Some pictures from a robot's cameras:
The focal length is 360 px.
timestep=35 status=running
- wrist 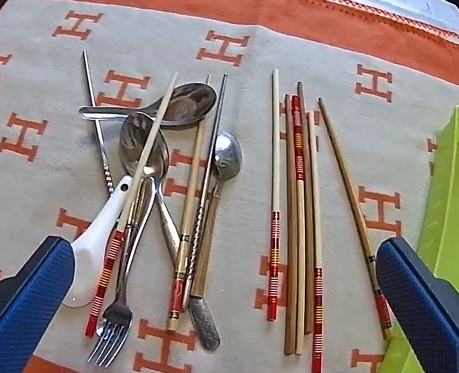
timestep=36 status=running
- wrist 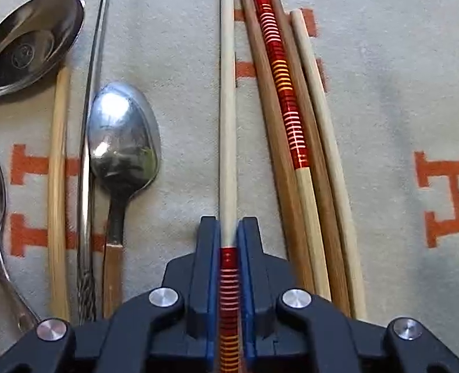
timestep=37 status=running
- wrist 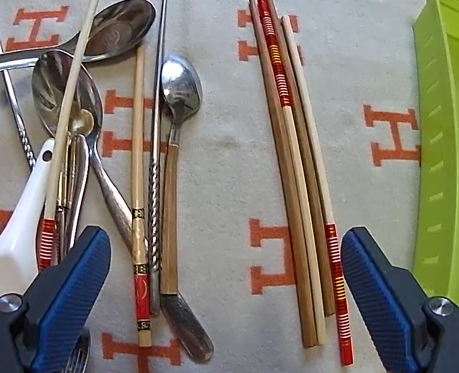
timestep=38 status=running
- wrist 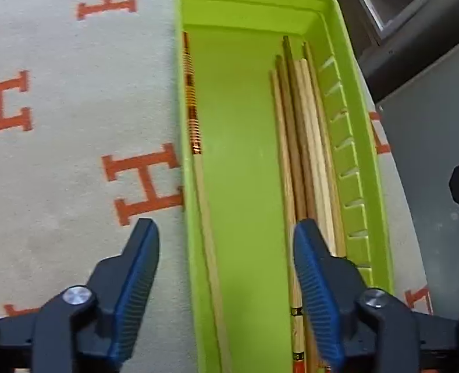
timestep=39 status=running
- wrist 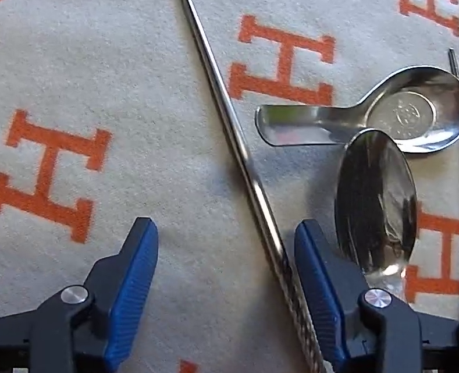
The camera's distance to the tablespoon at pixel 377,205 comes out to 12 centimetres.
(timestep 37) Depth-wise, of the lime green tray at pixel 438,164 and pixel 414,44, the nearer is the lime green tray at pixel 438,164.
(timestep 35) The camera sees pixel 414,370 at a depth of 26 centimetres.
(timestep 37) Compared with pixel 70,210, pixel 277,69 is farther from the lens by 3 centimetres.
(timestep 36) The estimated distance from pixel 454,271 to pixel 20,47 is 22 centimetres.
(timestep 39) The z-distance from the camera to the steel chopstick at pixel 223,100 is 14 centimetres.
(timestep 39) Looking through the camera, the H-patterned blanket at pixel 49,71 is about 14 centimetres away.
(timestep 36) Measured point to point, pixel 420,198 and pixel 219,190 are 9 centimetres apart.
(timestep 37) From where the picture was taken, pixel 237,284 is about 20 centimetres away.
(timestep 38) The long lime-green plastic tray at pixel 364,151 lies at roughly 21 centimetres from the camera.
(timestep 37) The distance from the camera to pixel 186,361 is 19 centimetres.
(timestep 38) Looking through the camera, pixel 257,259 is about 22 centimetres away.
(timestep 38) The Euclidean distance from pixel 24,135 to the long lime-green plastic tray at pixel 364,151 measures 22 centimetres.
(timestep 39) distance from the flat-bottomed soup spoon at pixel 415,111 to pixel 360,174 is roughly 6 centimetres
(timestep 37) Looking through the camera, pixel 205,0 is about 24 centimetres away.
